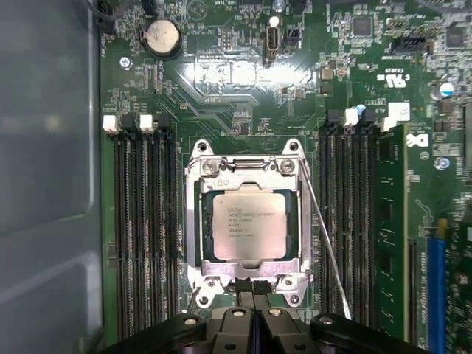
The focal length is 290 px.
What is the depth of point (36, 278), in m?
0.125
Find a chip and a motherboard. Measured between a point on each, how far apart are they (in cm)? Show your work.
Chip: pixel (361, 23), depth ~ 18.1 cm
Motherboard: pixel (243, 106), depth ~ 18.1 cm
Offset across the image ~ 9.1 cm
Depth offset = 18.1 - 18.1 = 0.0 cm
Straight-line distance = sqrt(offset across the image**2 + depth offset**2) = sqrt(9.1**2 + 0.0**2) = 9.1 cm
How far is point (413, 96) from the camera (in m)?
0.182
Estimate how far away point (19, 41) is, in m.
0.116
